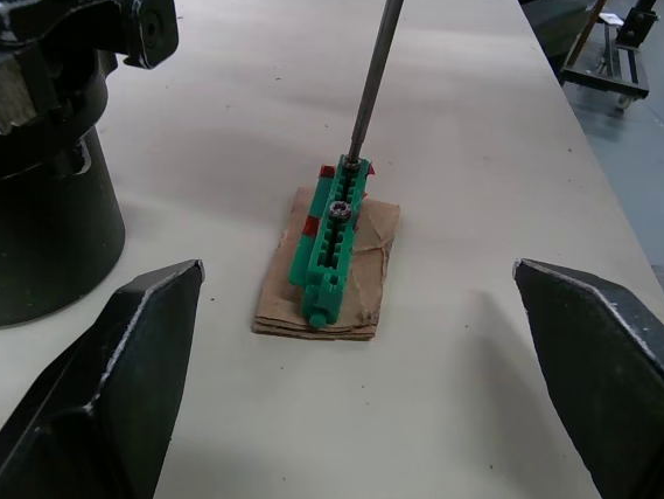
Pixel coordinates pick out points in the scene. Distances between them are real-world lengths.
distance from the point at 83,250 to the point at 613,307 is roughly 103 millimeters
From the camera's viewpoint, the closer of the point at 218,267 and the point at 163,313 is the point at 163,313.
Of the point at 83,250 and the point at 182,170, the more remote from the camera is the point at 182,170.
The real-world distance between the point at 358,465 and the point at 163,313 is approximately 44 millimeters.
